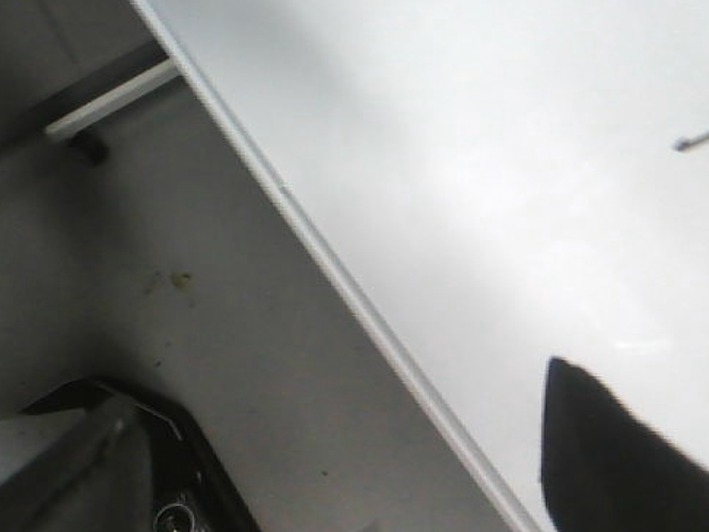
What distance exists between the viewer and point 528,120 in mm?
341

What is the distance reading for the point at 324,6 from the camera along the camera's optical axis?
41.3 cm

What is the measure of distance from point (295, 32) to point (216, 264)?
30.79 inches

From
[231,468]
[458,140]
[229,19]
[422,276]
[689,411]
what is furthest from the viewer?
[231,468]

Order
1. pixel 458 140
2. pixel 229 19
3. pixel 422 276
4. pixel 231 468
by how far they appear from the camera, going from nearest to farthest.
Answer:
pixel 458 140 < pixel 422 276 < pixel 229 19 < pixel 231 468

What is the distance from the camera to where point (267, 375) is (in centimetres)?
111.5

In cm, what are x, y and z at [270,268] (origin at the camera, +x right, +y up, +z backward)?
(-13.7, -0.5, -117.2)

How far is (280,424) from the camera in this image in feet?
3.57

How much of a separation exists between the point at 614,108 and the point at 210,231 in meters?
0.95

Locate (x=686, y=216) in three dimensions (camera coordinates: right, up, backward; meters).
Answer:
(0.137, 0.021, -0.303)

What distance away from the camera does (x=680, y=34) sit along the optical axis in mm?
286

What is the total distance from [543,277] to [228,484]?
0.79 meters

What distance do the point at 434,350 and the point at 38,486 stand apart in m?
0.35

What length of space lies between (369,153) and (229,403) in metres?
0.76

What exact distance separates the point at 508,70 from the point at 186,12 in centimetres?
26.6

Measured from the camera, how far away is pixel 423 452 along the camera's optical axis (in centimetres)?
107.0

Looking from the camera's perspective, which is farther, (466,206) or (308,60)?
(308,60)

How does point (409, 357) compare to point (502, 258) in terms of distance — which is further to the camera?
point (409, 357)

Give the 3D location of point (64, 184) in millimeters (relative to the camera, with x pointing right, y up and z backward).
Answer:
(-500, 141, -1230)

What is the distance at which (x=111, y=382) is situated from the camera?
106.7 cm

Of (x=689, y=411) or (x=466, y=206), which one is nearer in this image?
(x=689, y=411)

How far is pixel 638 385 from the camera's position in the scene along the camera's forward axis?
0.34 meters

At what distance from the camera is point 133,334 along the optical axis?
3.737ft
